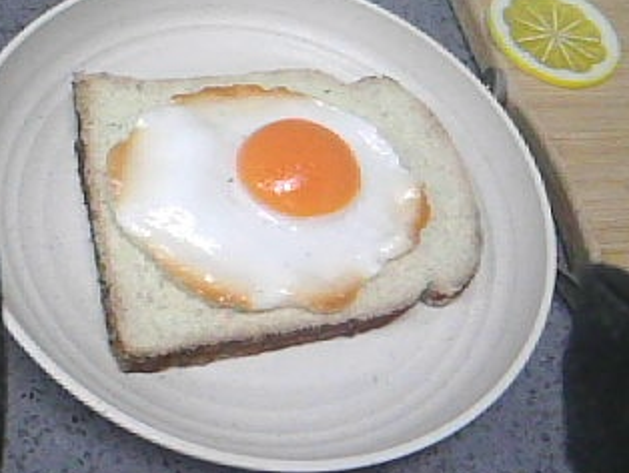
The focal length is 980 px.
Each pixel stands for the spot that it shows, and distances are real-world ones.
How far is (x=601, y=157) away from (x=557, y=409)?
0.111 m

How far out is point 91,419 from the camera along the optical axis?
29.3 centimetres

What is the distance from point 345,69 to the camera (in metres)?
0.384

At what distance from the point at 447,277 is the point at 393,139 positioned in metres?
0.054

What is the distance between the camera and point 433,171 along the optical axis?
1.156 feet

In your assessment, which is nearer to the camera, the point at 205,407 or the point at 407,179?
the point at 205,407

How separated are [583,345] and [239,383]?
214mm

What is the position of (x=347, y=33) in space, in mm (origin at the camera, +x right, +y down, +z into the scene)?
(13, -81, 386)

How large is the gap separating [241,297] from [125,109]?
79 mm

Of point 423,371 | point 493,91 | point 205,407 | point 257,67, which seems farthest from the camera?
point 493,91

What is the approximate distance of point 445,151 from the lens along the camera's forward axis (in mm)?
360

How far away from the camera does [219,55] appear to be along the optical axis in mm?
379

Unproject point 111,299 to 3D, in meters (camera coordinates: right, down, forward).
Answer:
(-0.061, 0.019, 0.296)

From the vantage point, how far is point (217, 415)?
29.9 centimetres

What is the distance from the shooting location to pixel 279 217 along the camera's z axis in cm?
31.8

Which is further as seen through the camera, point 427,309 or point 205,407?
point 427,309

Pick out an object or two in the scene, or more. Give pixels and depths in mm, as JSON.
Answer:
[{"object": "plate", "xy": [19, 167], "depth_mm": 325}]

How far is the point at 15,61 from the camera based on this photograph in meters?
0.327
